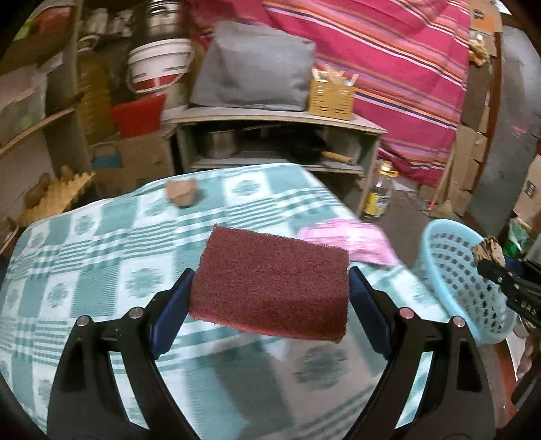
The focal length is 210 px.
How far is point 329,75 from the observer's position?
0.596 m

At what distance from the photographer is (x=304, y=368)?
14.5cm

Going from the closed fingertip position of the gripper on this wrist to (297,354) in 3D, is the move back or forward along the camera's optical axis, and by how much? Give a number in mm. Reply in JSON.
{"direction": "forward", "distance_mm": 26}

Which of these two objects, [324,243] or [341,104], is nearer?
[324,243]

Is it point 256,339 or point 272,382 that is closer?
point 272,382

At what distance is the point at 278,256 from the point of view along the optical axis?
0.363 feet

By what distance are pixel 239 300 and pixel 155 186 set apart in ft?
1.040

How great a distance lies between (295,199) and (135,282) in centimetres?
26.9

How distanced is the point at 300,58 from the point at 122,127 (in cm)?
67.0

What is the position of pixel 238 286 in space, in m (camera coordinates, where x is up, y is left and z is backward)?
(-0.036, 0.016, -0.100)

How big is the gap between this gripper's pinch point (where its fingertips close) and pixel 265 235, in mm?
26

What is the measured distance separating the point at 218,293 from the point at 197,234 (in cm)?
19.3

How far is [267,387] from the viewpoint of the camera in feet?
0.427

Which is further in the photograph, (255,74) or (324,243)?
(255,74)

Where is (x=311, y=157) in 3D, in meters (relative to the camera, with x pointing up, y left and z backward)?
(0.217, -0.156, -0.760)

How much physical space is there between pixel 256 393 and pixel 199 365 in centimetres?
5.5

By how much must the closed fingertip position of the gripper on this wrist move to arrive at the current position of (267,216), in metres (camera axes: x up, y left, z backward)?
(0.033, 0.004, -0.180)

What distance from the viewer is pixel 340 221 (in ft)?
0.798

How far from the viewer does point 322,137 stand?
0.864 m

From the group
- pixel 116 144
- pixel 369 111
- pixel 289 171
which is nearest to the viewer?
pixel 289 171

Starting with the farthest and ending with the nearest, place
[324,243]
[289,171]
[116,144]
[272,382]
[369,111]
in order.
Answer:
1. [369,111]
2. [116,144]
3. [289,171]
4. [324,243]
5. [272,382]

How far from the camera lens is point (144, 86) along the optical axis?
629 mm

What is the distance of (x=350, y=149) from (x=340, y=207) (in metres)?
0.551

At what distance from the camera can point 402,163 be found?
1.150 m

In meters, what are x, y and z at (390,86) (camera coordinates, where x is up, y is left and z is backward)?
(0.696, -0.647, -0.830)

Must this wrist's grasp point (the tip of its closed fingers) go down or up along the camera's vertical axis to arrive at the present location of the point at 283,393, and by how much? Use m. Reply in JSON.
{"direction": "down", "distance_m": 0.112}

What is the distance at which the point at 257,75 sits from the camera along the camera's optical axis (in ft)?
2.042
